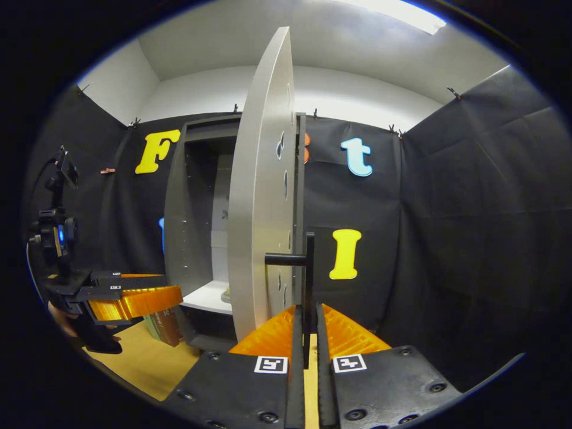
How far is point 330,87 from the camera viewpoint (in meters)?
1.20

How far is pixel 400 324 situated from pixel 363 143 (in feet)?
4.01

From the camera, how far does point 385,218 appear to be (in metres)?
0.95

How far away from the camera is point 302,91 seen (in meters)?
1.19

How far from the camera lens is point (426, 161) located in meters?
0.74

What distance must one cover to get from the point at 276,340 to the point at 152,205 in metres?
0.93

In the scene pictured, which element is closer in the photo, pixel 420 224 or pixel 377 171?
pixel 420 224

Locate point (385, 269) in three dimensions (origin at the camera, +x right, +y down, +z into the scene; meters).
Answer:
(0.569, 0.359, 0.955)

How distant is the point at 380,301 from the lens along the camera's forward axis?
95.8 centimetres

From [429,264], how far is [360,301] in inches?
18.88

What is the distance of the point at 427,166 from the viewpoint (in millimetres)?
739

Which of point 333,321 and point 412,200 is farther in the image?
point 412,200

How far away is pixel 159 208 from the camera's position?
75.2 cm

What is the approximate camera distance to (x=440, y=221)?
0.65m

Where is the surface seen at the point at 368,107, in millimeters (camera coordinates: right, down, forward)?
(584, -907, 1111)

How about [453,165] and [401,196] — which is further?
[401,196]

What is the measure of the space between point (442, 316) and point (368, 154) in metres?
1.04

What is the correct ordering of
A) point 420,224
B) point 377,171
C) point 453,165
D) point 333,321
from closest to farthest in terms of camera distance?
point 333,321 → point 453,165 → point 420,224 → point 377,171

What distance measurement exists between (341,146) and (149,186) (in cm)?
104.1

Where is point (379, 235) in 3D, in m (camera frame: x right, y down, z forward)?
(0.511, 0.131, 0.952)

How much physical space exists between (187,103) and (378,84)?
165.6 cm

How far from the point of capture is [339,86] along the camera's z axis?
1.20 m

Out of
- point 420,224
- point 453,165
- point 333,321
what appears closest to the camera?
point 333,321
